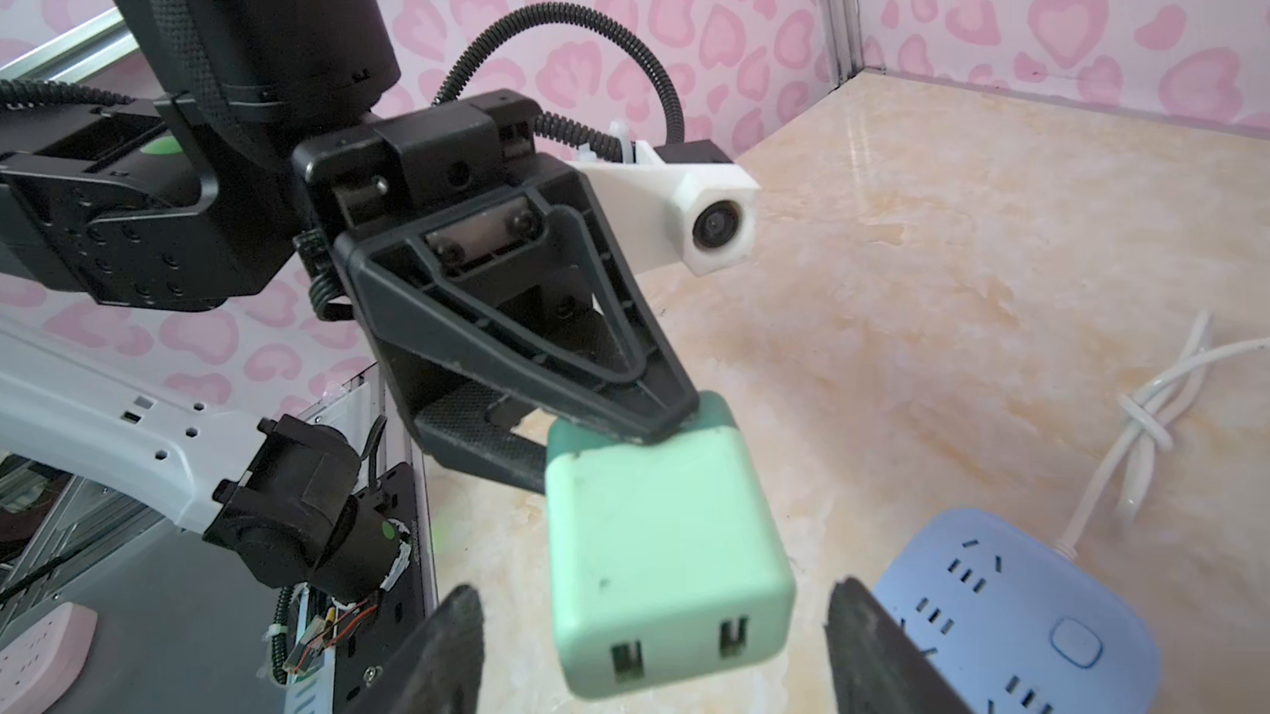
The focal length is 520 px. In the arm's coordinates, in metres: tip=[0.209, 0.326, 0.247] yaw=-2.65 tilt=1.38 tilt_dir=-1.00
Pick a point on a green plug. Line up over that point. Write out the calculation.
Green plug: pixel (663, 548)
Where the gripper would land: (644, 613)
Offset right in the picture ≈ 0.007 m
Offset up in the picture ≈ 0.005 m
Picture right, in the arm's axes = (cos(yaw), sin(yaw)) = (cos(-2.65), sin(-2.65)) = (-0.882, -0.472)
Picture up, in the arm's axes = (-sin(yaw), cos(yaw)) = (0.472, -0.882)
Move = offset right × picture right + offset up × picture up = 0.007 × (-0.882, -0.472) + 0.005 × (0.472, -0.882) = (-0.004, -0.008) m
New position = tip + move = (0.209, 0.326) + (-0.004, -0.008) = (0.205, 0.318) m
Distance to move = √((-0.004)² + (-0.008)²) = 0.009 m
Lined up before the move (within 0.02 m)? 0.009 < 0.02, so yes
